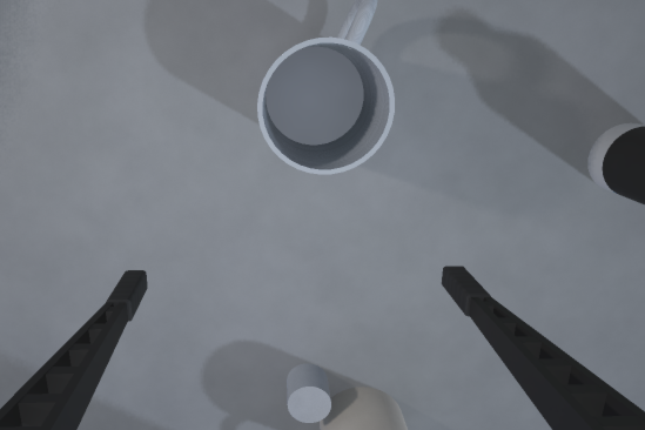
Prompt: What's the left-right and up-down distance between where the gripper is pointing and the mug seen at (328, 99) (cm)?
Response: Jog 3.8 cm to the right and 4.1 cm up.

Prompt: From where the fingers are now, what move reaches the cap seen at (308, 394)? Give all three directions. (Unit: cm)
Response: To get to the cap seen at (308, 394): 2.6 cm to the right, 20.3 cm down and 16.1 cm forward.

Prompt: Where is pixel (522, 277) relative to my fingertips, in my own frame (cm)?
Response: 20.7 cm to the right, 10.9 cm down and 18.3 cm forward from the fingertips.

